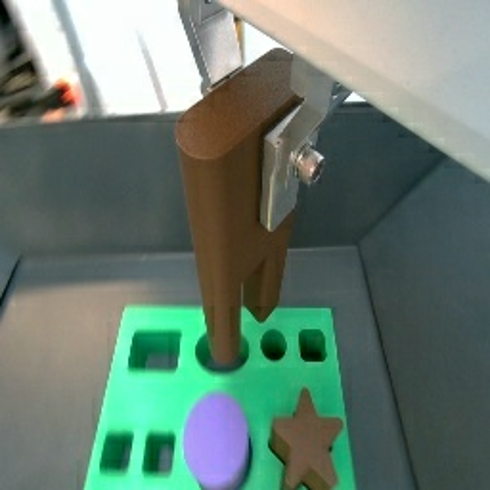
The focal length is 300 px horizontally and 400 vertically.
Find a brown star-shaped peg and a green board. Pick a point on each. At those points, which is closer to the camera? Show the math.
Brown star-shaped peg: pixel (303, 441), depth ≈ 21.8 cm
Green board: pixel (157, 376), depth ≈ 29.7 cm
Compare the depths: 21.8 < 29.7
Answer: brown star-shaped peg
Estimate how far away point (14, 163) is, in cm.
36.0
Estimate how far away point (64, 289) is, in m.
0.410
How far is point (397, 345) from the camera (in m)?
0.334
